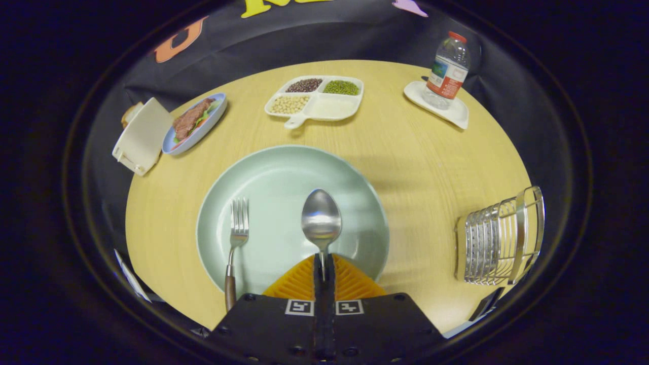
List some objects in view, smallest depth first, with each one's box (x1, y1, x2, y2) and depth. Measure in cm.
1. fork with brown handle: [225, 198, 249, 311], 16.8 cm
2. light green plate: [196, 145, 389, 298], 17.9 cm
3. white divided plate: [265, 75, 364, 129], 23.3 cm

